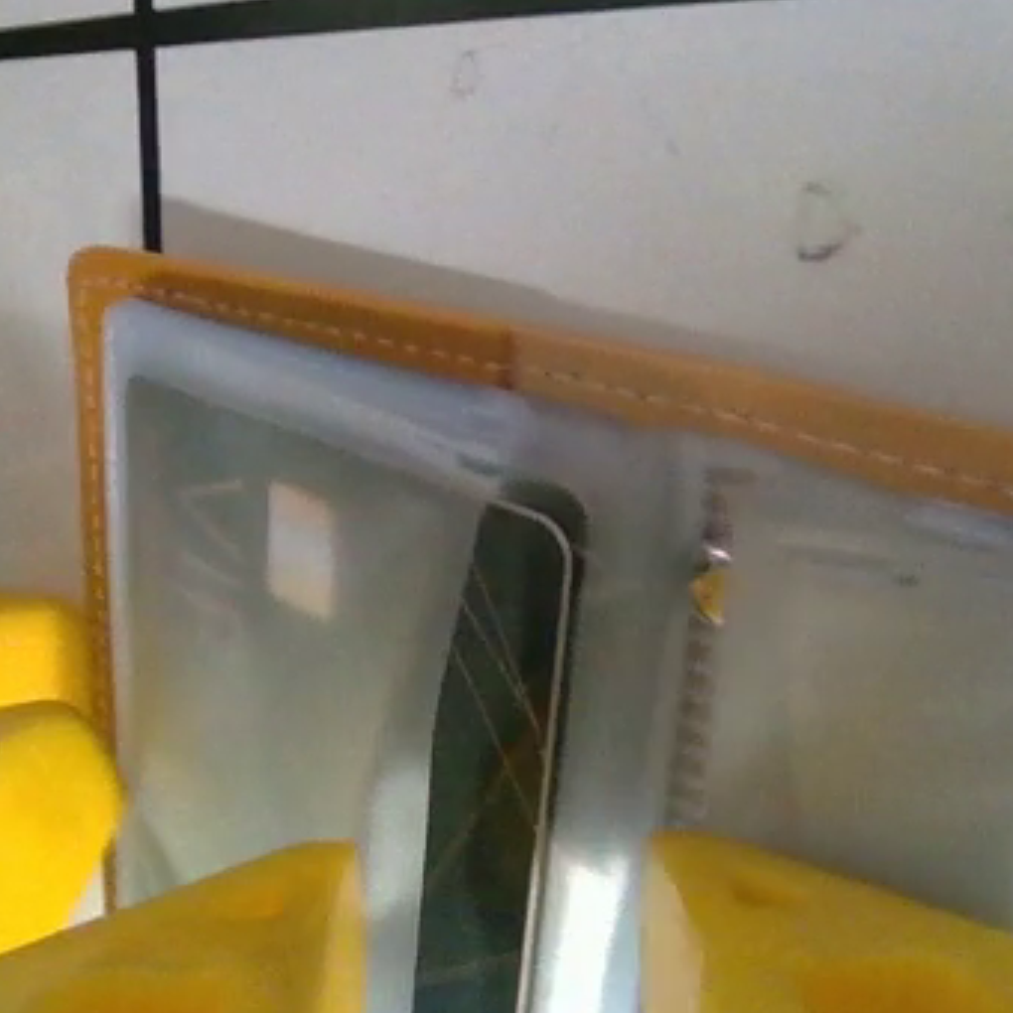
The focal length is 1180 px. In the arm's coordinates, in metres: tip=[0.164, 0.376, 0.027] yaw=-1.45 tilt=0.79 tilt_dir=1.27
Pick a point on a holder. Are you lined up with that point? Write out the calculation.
Holder: at (832, 442)
Going straight down, the gripper lands at: (579, 855)
Error right in the picture ≈ 0.021 m
Error up in the picture ≈ 0.038 m
Picture right, in the arm's axes = (cos(yaw), sin(yaw)) = (cos(-1.45), sin(-1.45)) = (0.121, -0.993)
Picture up, in the arm's axes = (-sin(yaw), cos(yaw)) = (0.993, 0.121)
Move = error right * picture right + error up * picture up = 0.021 * (0.121, -0.993) + 0.038 * (0.993, 0.121) = (0.040, -0.016) m
New position = tip + move = (0.164, 0.376) + (0.040, -0.016) = (0.204, 0.360) m
Distance to move = sqrt(0.040^2 + (-0.016)^2) = 0.043 m
Lined up (within 0.02 m)? 0.043 >= 0.02, so no
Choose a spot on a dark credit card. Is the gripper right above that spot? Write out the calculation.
Dark credit card: at (519, 725)
Going straight down, the gripper lands at: (579, 855)
Error right in the picture ≈ -0.006 m
Error up in the picture ≈ 0.011 m
Picture right, in the arm's axes = (cos(yaw), sin(yaw)) = (cos(-1.45), sin(-1.45)) = (0.121, -0.993)
Picture up, in the arm's axes = (-sin(yaw), cos(yaw)) = (0.993, 0.121)
Move = error right * picture right + error up * picture up = -0.006 * (0.121, -0.993) + 0.011 * (0.993, 0.121) = (0.010, 0.007) m
New position = tip + move = (0.164, 0.376) + (0.010, 0.007) = (0.174, 0.383) m
Distance to move = sqrt(0.010^2 + 0.007^2) = 0.012 m
Lined up (within 0.02 m)? 0.012 < 0.02, so yes
